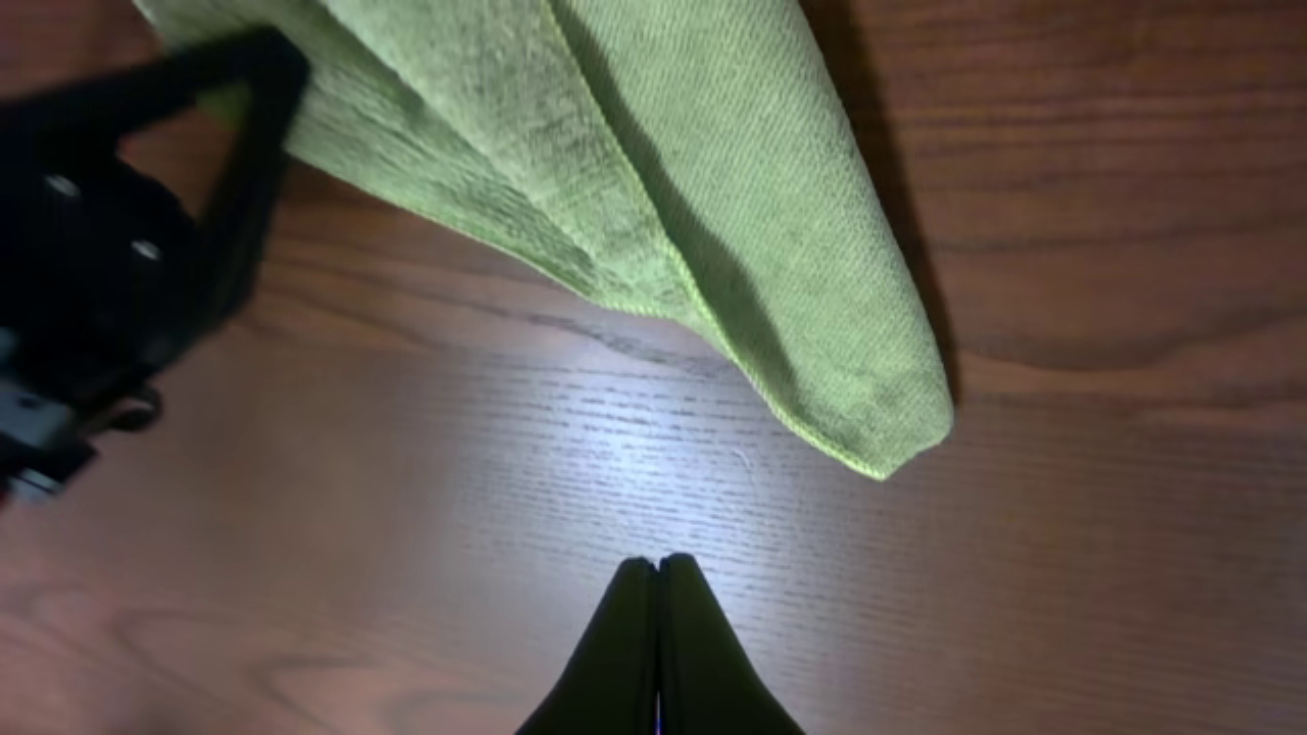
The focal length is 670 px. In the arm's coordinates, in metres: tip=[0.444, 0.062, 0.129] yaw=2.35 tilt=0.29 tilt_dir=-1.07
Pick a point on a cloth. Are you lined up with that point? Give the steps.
Cloth: pixel (615, 133)
Going straight down, the gripper lands at: (758, 349)
Gap right in the image ≈ -0.042 m
Gap up in the image ≈ 0.063 m
Image right, in the arm's axes = (cos(yaw), sin(yaw)) = (cos(2.35), sin(2.35)) = (-0.703, 0.711)
Image up, in the arm's axes = (-sin(yaw), cos(yaw)) = (-0.711, -0.703)
Move = gap right * image right + gap up * image up = -0.042 * (-0.703, 0.711) + 0.063 * (-0.711, -0.703) = (-0.015, -0.074) m
Goal = tip + move = (0.444, 0.062) + (-0.015, -0.074) = (0.429, -0.012) m
Length of the move = sqrt((-0.015)^2 + (-0.074)^2) = 0.076 m
Lined up (within 0.02 m)? 0.076 >= 0.02, so no
